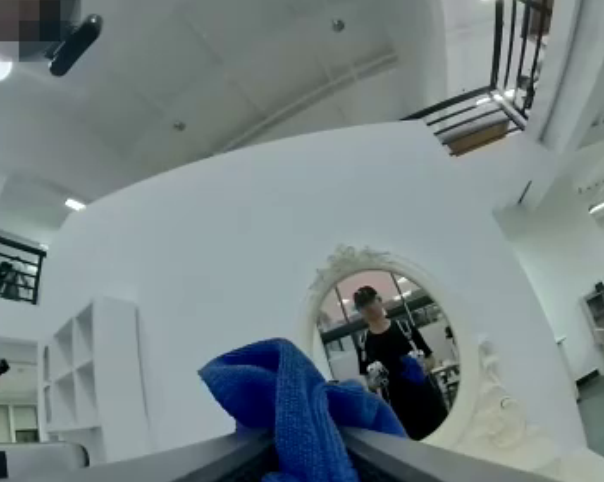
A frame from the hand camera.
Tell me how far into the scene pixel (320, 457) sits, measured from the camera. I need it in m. 0.066 m
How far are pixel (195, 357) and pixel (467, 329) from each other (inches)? 40.8 in
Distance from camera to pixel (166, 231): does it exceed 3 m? no
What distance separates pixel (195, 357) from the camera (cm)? 100.1 cm
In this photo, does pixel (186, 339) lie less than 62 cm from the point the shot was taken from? no
